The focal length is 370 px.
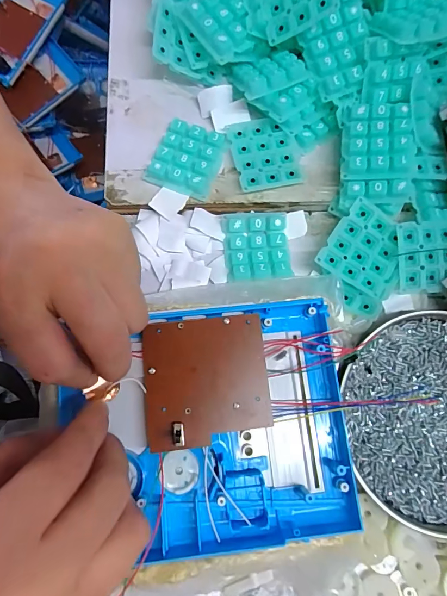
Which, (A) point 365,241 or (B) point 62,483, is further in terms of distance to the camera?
(A) point 365,241

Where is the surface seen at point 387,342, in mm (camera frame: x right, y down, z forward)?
(116, 31, 260)

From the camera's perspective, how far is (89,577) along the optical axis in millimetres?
143

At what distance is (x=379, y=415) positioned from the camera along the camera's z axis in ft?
0.826

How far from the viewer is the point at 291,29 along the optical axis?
0.260 m

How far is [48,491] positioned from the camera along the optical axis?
5.62 inches

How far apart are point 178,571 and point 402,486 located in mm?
144

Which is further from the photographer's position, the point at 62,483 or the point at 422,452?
the point at 422,452

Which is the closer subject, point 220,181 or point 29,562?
point 29,562

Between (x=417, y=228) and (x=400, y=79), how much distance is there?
0.361ft

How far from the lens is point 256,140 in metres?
0.283

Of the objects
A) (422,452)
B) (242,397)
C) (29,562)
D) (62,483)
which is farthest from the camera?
(422,452)

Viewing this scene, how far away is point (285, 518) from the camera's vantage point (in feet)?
0.687

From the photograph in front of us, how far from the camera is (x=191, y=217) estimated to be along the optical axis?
279 mm

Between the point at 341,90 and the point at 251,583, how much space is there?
1.106ft

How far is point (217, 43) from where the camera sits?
0.263 metres

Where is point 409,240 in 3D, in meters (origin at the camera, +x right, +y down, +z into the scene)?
(0.133, -0.041, 0.262)

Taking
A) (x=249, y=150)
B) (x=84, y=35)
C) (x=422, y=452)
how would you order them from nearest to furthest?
(x=422, y=452)
(x=249, y=150)
(x=84, y=35)

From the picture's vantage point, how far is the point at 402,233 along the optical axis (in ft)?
0.858

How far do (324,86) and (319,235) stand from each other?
4.26 inches

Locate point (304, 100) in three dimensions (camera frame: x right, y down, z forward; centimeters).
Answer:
(6.0, -14.7, 27.3)

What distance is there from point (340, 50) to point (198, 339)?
22.9 centimetres

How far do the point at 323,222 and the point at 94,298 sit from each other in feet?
0.646
